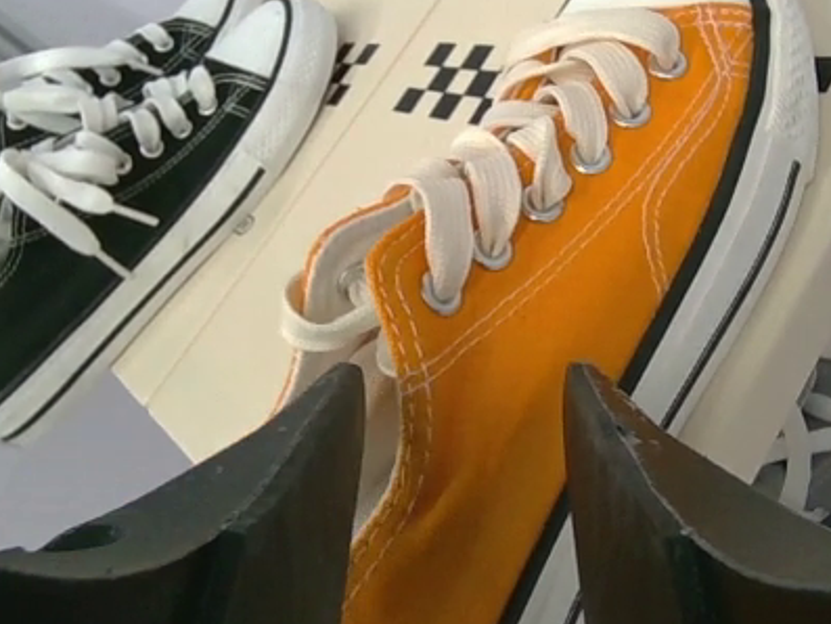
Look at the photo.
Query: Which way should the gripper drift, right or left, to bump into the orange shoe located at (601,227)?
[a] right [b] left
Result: [a] right
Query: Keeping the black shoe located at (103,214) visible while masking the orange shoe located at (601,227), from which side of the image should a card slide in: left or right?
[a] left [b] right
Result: [b] right
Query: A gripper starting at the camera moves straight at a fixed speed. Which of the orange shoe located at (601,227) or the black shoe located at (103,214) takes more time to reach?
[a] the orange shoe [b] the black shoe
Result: [b] the black shoe
